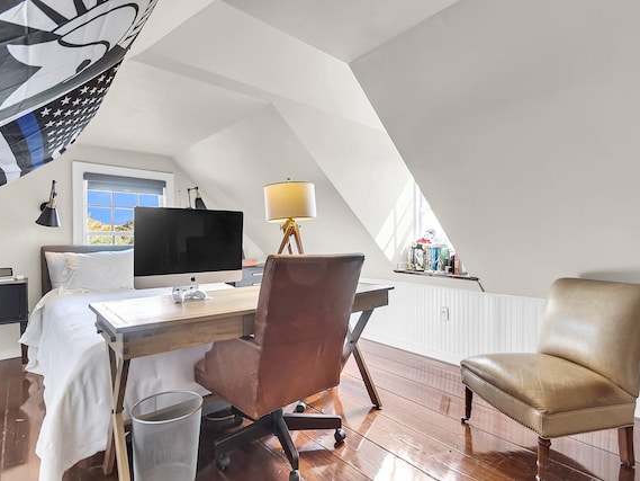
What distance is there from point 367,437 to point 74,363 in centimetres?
151

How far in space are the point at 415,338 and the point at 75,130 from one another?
3.09 m

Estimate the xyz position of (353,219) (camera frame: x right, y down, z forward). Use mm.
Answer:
(314, -200, 3392)

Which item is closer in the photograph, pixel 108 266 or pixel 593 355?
pixel 593 355

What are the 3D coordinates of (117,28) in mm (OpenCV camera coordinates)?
(-309, -323, 552)

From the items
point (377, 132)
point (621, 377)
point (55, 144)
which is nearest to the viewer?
point (55, 144)

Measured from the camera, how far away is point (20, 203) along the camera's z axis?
341 cm

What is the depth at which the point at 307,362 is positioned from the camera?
1.71 m

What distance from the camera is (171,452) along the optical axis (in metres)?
1.52

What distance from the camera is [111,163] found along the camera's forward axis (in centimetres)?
395

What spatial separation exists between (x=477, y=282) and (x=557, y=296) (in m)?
0.74

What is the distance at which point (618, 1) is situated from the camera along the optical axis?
1275 mm

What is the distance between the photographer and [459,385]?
2709 mm

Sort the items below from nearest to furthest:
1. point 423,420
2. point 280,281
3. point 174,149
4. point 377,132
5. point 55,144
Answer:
point 55,144 < point 280,281 < point 423,420 < point 377,132 < point 174,149

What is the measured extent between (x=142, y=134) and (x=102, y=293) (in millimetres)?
1552

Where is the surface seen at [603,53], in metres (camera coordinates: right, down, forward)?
(1.09, -0.72, 1.42)

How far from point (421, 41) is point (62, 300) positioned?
308cm

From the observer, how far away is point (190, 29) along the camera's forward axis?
194cm

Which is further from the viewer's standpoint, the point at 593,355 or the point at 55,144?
the point at 593,355

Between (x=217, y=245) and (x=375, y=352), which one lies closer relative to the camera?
(x=217, y=245)

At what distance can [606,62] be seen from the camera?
1.43 metres

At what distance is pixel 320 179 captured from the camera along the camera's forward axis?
3229 millimetres

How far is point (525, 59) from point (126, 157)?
12.9 ft
